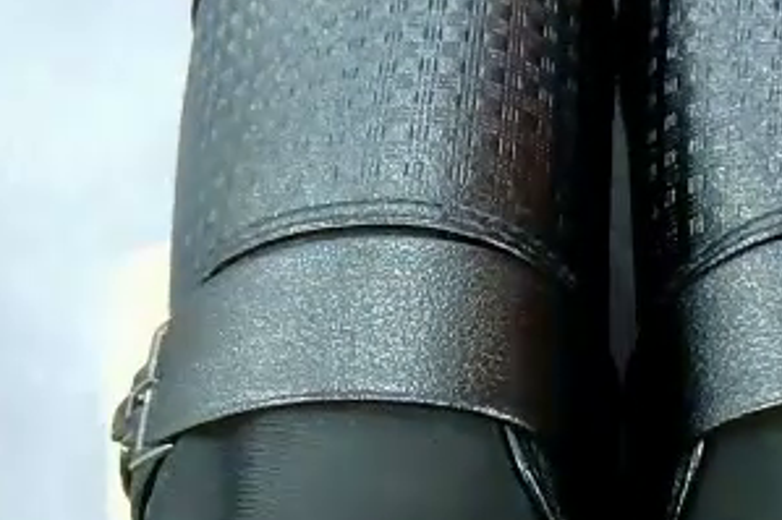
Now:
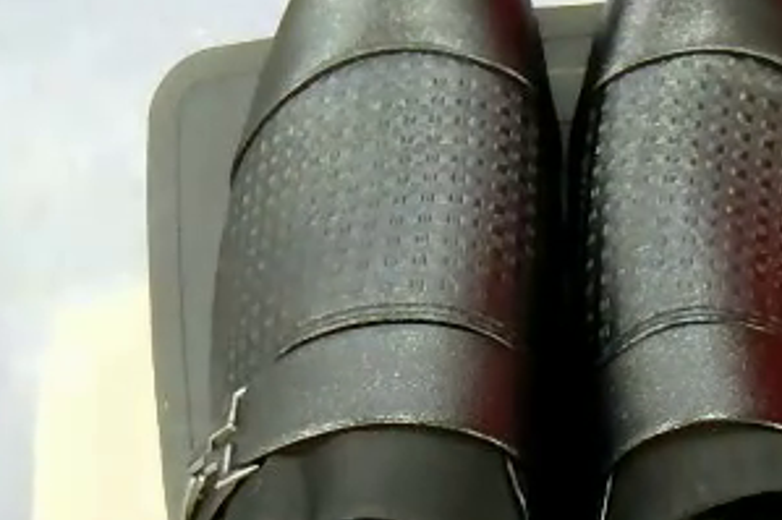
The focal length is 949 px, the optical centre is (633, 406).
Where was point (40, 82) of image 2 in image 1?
[83, 59]
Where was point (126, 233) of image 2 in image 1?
hidden
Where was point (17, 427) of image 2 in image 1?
[84, 400]
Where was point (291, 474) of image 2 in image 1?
moved
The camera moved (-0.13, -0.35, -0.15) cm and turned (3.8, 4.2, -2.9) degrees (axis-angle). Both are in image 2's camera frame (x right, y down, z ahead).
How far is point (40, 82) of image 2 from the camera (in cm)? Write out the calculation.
Same point in image 1: (83, 59)
Lens distortion: too large to triangulate
Estimated depth ~ 139.4 cm
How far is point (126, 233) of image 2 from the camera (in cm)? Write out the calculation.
Same point in image 1: hidden, so can't triangulate
Estimated depth ~ 133.6 cm
